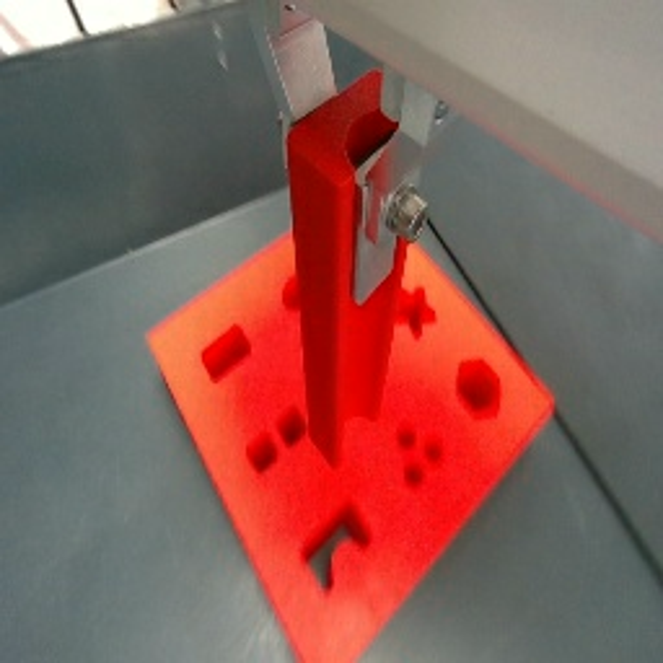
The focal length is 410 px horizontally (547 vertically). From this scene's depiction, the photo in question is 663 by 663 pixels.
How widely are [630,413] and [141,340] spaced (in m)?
0.420

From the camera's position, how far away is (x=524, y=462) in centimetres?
33.8

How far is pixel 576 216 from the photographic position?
353mm

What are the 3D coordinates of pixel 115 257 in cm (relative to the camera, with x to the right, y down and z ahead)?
(-21.7, -5.7, 41.7)

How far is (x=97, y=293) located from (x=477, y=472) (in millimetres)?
367

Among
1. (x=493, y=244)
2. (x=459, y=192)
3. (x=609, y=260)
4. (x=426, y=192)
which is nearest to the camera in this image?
(x=609, y=260)

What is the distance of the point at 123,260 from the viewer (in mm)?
417

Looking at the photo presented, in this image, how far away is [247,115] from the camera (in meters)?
0.413

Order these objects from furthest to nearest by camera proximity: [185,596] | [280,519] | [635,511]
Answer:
[635,511]
[185,596]
[280,519]

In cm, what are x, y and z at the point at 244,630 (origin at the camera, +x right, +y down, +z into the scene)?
(-5.5, 15.6, 27.9)

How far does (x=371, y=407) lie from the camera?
0.233 m

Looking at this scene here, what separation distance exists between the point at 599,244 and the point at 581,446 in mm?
130

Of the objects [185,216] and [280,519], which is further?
[185,216]

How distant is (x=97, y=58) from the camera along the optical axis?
1.099ft

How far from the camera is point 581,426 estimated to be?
1.110ft

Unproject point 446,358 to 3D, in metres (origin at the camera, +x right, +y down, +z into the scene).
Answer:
(0.098, 0.016, 0.321)

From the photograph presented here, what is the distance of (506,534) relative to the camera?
0.312 meters

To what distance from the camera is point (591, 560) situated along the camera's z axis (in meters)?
0.307

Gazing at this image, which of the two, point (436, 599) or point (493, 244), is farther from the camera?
point (493, 244)

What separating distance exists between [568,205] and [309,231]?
1.032 feet

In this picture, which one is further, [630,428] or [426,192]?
[426,192]

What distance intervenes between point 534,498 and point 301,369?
205 millimetres

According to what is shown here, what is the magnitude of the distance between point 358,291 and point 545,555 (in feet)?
0.847
